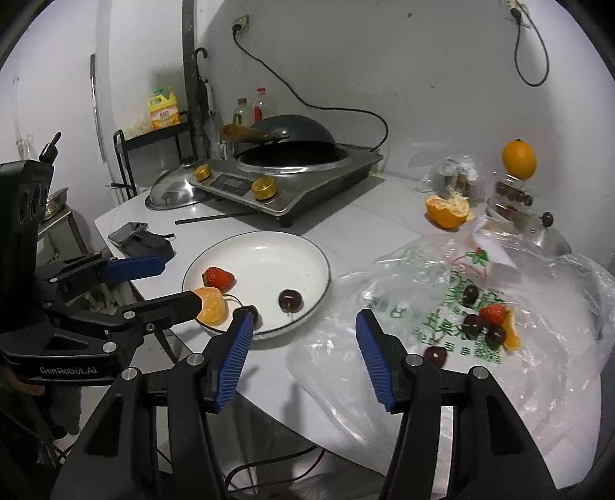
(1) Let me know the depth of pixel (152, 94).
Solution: 797 mm
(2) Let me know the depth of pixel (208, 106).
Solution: 909 mm
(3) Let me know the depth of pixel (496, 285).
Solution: 239 mm
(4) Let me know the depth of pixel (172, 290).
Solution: 304 mm
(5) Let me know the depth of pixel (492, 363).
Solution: 184 mm
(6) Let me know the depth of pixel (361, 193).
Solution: 553 mm
